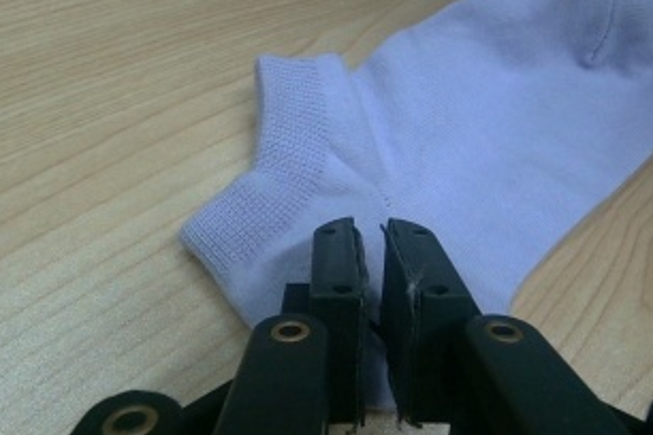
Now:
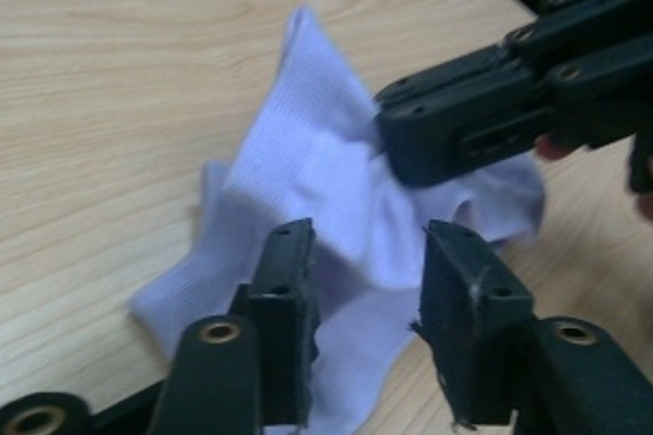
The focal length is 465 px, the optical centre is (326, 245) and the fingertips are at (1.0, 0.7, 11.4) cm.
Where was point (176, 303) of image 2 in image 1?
[230, 231]
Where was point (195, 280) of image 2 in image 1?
[252, 203]
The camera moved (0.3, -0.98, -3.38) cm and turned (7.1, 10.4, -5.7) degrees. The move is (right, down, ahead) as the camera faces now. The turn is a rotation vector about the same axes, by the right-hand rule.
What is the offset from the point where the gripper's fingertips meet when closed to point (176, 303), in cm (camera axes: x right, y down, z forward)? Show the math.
Match in image 1: (230, 231)
Lens distortion: small
Corrected for the turn = (230, 231) rotated by (-7.1, -10.4, 5.7) degrees = (136, 275)
Disparity in x = 136 - 176 = -40 px
Pixels from centre = 136 - 326 = -190 px
Depth = (focal length * move right - pixels from centre * move ahead) / disparity = (465 * 0.3 - (-190) * (-3.38)) / (-40) = (139.5 - 642.2) / (-40) = -502.7 / (-40) = 12.6 cm
Right of the camera = (x - centre x) * depth / focal length = (176 - 326) * 12.6 / 465 = -4.1 cm
Down from the camera = (y - centre y) * depth / focal length = (303 - 245) * 12.6 / 465 = 1.6 cm
Offset = (right, down, depth) - fingertips = (-4.1, 1.6, 12.6) - (1.0, 0.7, 11.4) = (-5.1, 0.9, 1.2) cm
Between the fingers? no
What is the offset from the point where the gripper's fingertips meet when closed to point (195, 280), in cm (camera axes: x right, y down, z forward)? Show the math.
Match in image 1: (252, 203)
Lens distortion: small
Corrected for the turn = (252, 203) rotated by (-7.1, -10.4, 5.7) degrees = (164, 248)
Disparity in y = 248 - 280 = -32 px
Pixels from centre = 248 - 245 = 3 px
Depth = (focal length * move down - pixels from centre * move ahead) / disparity = (465 * (-0.98) - 3 * (-3.38)) / (-32) = (-455.7 - (-10.14)) / (-32) = -445.56 / (-32) = 13.9 cm
Right of the camera = (x - centre x) * depth / focal length = (195 - 326) * 13.9 / 465 = -3.9 cm
Down from the camera = (y - centre y) * depth / focal length = (280 - 245) * 13.9 / 465 = 1.0 cm
Offset = (right, down, depth) - fingertips = (-3.9, 1.0, 13.9) - (1.0, 0.7, 11.4) = (-4.9, 0.3, 2.5) cm
Between the fingers? no
